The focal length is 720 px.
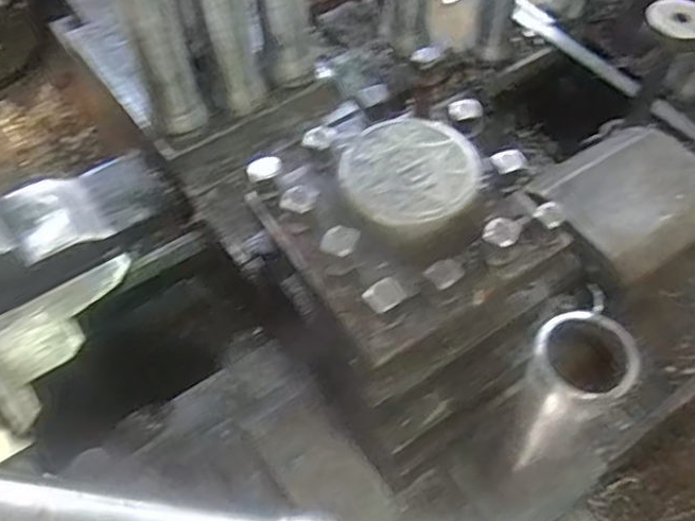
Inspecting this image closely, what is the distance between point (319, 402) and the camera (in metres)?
0.583

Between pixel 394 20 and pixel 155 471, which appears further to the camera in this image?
pixel 394 20

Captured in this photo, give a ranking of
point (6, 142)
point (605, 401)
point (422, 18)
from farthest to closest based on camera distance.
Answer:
1. point (6, 142)
2. point (422, 18)
3. point (605, 401)

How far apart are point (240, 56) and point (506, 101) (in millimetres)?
322

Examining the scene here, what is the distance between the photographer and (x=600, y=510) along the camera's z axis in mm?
1351

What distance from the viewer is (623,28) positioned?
824 millimetres

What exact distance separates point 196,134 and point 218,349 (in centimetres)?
21.9

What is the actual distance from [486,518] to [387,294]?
0.228 meters

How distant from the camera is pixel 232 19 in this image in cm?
60.8

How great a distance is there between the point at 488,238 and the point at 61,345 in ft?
0.924

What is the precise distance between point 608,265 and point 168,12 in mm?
395

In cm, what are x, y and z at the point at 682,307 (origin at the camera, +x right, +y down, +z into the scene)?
(29.2, 4.1, 61.9)

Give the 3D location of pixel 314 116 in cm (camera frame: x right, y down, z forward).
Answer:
(-3.2, -14.3, 71.0)

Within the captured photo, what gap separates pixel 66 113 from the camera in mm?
1552

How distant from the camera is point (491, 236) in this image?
0.412 m

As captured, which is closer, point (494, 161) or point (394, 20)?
point (494, 161)

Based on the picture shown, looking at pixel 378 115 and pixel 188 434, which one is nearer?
pixel 378 115

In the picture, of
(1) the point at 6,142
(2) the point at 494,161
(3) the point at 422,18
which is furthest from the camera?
(1) the point at 6,142

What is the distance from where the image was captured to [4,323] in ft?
1.529

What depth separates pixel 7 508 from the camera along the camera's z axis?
0.345 meters

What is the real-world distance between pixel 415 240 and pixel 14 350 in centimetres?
26.4

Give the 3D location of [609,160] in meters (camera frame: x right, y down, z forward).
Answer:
(0.207, -0.079, 0.559)

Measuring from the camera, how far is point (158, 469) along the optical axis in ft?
1.828
